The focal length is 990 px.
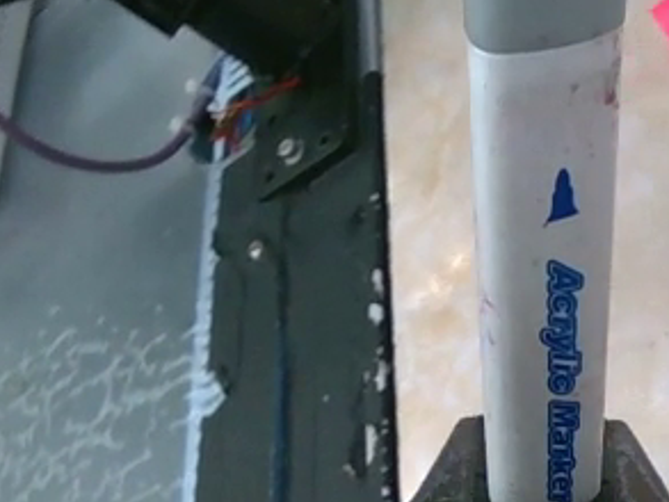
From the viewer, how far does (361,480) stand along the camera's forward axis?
0.40 m

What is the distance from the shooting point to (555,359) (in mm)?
89

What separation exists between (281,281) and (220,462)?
9.0 cm

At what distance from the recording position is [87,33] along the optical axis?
2.776 ft

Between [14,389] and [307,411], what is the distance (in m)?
0.28

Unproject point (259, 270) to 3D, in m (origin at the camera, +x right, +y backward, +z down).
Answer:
(-0.034, -0.512, 0.010)

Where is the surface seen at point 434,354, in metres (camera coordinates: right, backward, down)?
(0.041, -0.401, 0.042)

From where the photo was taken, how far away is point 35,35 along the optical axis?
94.1 centimetres

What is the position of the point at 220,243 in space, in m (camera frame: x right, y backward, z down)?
(-0.056, -0.553, -0.003)

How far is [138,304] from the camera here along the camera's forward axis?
592 mm

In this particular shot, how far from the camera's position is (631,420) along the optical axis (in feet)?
1.03

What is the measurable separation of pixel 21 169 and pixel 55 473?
30.6 cm

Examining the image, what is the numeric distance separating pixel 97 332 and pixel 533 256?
55.4 centimetres

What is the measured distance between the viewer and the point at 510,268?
0.08m

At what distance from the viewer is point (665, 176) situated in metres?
0.35

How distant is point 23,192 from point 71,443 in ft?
0.89

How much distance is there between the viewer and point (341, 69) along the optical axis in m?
0.53
